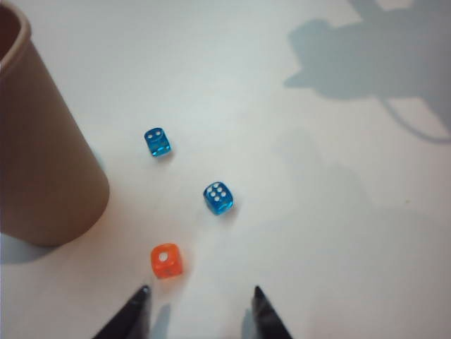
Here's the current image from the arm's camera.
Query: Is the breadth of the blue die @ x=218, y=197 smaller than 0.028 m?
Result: Yes
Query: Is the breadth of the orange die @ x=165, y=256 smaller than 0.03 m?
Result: Yes
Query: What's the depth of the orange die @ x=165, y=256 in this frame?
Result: 142 mm
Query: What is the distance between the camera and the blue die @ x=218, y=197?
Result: 156 mm
